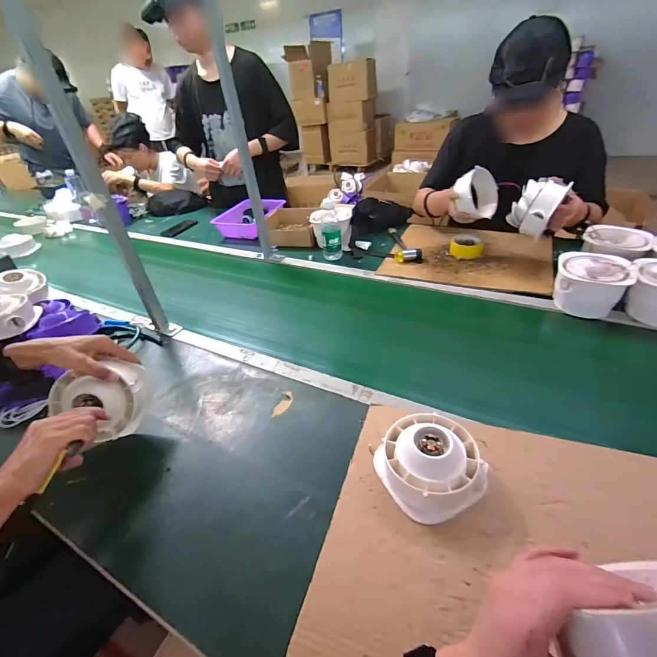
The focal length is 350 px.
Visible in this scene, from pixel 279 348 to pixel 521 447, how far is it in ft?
2.021

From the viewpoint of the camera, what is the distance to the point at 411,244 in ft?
3.765

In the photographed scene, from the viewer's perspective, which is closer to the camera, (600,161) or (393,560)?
(393,560)

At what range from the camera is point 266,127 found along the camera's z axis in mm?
1417

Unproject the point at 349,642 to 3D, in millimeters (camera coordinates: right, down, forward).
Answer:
(22, 332, 373)

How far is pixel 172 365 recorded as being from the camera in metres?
0.830

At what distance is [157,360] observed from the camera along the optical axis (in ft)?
2.732

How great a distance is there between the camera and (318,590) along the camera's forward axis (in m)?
0.411

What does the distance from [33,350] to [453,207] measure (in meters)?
0.971

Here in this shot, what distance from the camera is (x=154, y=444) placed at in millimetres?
600

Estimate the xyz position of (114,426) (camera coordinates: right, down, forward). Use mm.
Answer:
(-355, 163, 584)

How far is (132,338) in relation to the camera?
0.842m

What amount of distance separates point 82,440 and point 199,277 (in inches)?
24.49

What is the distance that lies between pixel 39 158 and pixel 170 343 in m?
2.148

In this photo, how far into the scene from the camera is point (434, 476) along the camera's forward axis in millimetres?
461

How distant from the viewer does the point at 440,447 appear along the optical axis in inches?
18.87

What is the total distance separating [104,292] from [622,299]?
1968 millimetres

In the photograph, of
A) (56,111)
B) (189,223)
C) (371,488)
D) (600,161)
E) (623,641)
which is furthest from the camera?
(189,223)

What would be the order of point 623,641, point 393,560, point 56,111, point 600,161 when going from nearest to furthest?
point 623,641
point 393,560
point 56,111
point 600,161

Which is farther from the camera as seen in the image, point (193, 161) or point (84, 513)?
point (193, 161)

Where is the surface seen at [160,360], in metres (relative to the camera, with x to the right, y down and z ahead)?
(-0.397, 0.075, 0.834)

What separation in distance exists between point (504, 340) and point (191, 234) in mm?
1189

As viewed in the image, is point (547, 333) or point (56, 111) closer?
point (56, 111)
